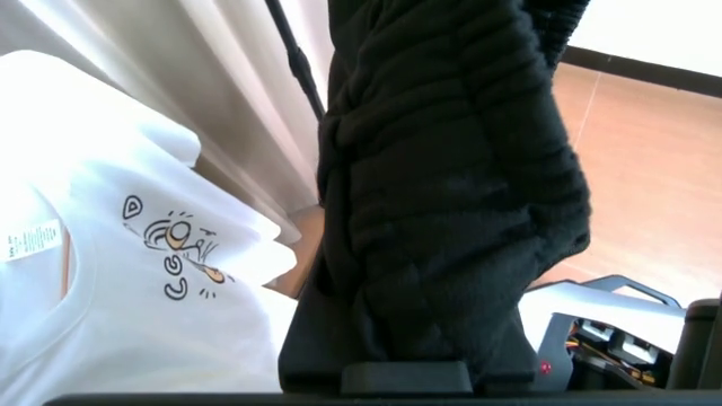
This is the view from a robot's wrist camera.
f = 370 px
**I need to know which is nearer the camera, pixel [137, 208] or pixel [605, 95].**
Pixel [137, 208].

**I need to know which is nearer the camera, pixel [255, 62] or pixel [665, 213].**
Pixel [255, 62].

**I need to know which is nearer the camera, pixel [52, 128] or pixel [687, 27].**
Pixel [52, 128].

